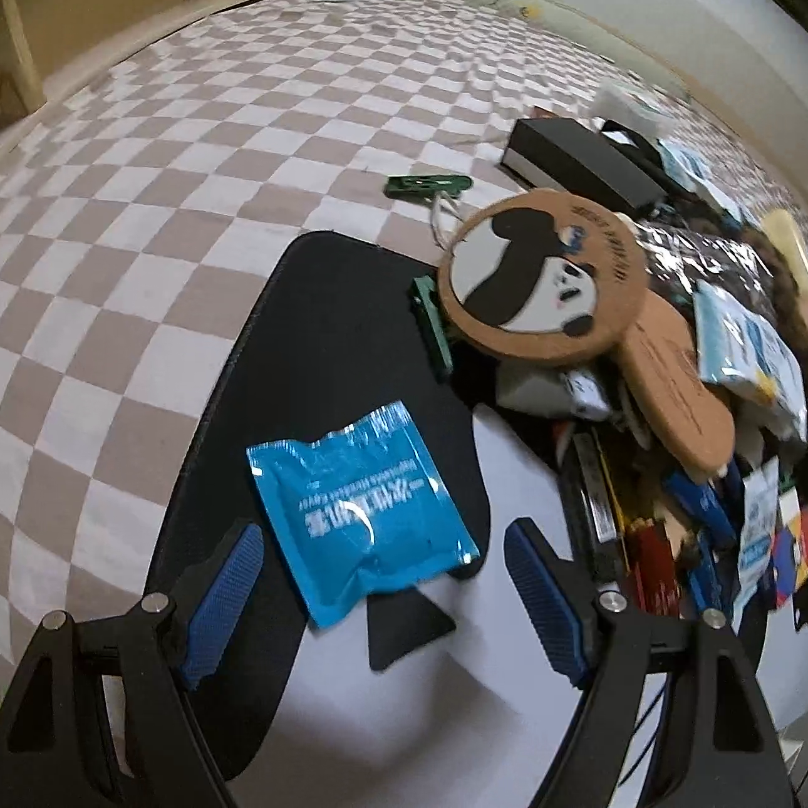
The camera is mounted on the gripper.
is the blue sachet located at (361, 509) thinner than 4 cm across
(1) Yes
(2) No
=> 2
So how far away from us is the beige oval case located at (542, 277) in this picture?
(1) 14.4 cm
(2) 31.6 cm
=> 1
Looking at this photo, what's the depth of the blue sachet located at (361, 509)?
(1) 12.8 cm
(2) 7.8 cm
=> 1
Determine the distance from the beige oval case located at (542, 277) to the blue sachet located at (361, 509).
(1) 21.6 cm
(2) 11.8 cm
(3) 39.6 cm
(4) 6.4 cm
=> 2
